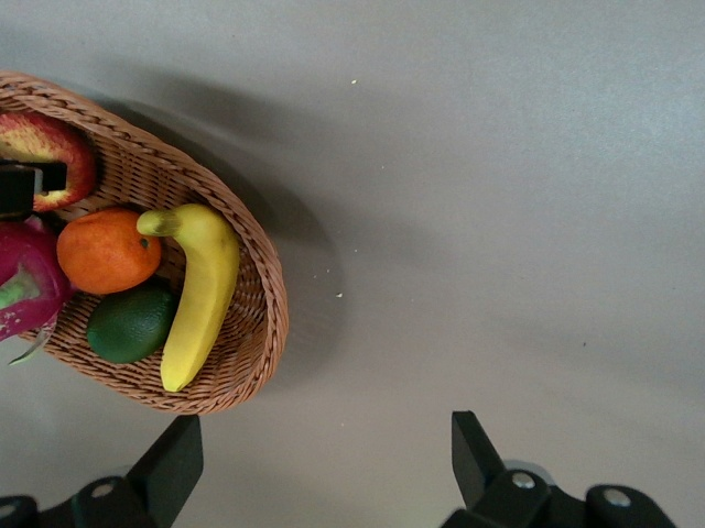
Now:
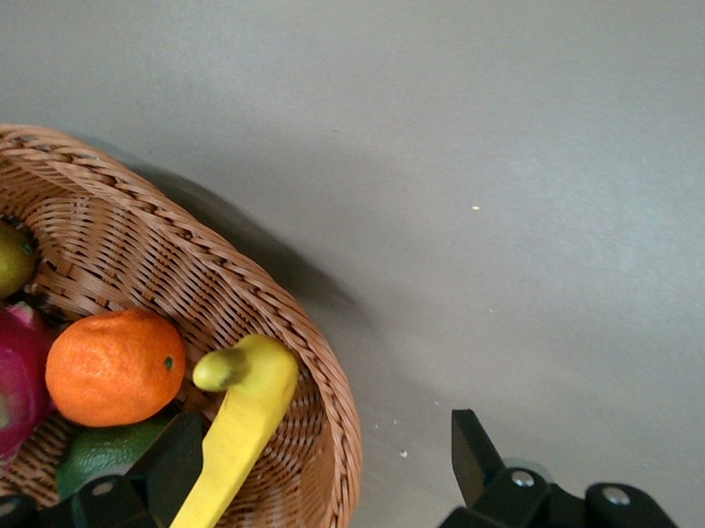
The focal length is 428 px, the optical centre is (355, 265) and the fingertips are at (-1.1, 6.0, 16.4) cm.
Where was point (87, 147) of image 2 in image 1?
[39, 80]
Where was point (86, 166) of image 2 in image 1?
[42, 95]
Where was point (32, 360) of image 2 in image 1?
[47, 252]
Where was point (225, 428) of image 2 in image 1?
[191, 282]
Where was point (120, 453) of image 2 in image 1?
[125, 313]
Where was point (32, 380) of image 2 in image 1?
[51, 266]
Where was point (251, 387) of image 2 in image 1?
[188, 237]
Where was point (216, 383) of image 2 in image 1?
[152, 229]
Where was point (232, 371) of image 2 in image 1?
[163, 221]
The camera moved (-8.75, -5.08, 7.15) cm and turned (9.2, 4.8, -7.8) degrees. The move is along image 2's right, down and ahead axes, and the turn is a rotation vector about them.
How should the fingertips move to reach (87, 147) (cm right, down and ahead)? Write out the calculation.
In image 1: (39, 80)
Lens distortion: small
Without the rotation = (39, 80) rotated by (-9.2, -4.8, 7.8) degrees = (27, 105)
Shift in x = 27 − 87 = -60 px
Pixels from centre = 27 − 355 = -328 px
Depth = (focal length × move right − pixels from centre × move ahead) / shift = (428 × (-8.75) − (-328) × 7.15) / (-60) = (-3745 − (-2345.2)) / (-60) = -1399.8 / (-60) = 23.3 cm
Right of the camera ≈ -14.8 cm
Down from the camera ≈ -6.5 cm
Offset = (right, down, depth) − fingertips = (-14.8, -6.5, 23.3) − (-1.1, 6.0, 16.4) = (-13.7, -12.5, 6.9) cm
Is that point where the fingertips would close? no
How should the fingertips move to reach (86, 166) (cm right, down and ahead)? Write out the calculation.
In image 1: (42, 95)
Lens distortion: small
Without the rotation = (42, 95) rotated by (-9.2, -4.8, 7.8) degrees = (26, 120)
Shift in x = 26 − 86 = -60 px
Pixels from centre = 26 − 355 = -329 px
Depth = (focal length × move right − pixels from centre × move ahead) / shift = (428 × (-8.75) − (-329) × 7.15) / (-60) = (-3745 − (-2352.35)) / (-60) = -1392.65 / (-60) = 23.2 cm
Right of the camera ≈ -14.8 cm
Down from the camera ≈ -5.5 cm
Offset = (right, down, depth) − fingertips = (-14.8, -5.5, 23.2) − (-1.1, 6.0, 16.4) = (-13.7, -11.5, 6.8) cm
Is that point where the fingertips would close? no
